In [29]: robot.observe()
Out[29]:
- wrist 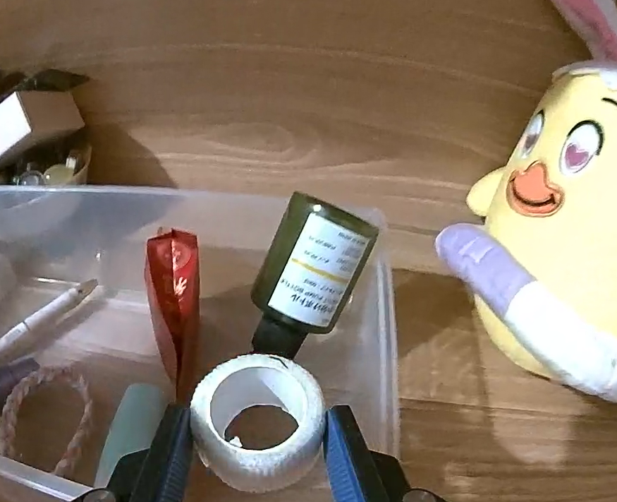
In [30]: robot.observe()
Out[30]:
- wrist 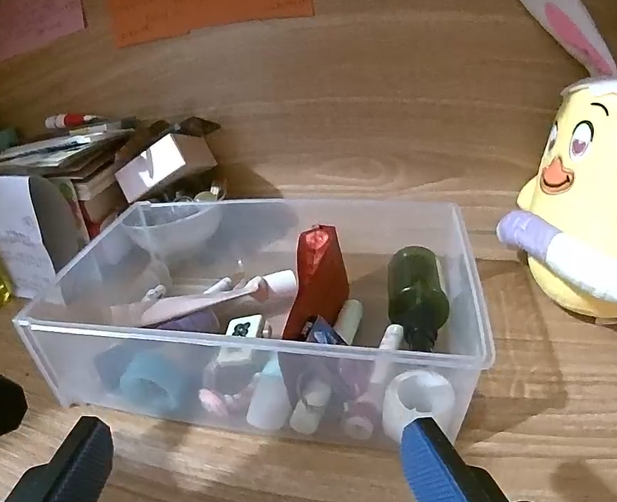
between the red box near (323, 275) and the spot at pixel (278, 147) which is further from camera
spot at pixel (278, 147)
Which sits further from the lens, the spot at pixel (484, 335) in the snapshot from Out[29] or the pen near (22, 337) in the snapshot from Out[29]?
spot at pixel (484, 335) in the snapshot from Out[29]
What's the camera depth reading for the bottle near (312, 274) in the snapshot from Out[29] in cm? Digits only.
17.7
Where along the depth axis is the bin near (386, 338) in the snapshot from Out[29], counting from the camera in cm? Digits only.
14.8
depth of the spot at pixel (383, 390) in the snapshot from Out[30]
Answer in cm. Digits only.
18.9
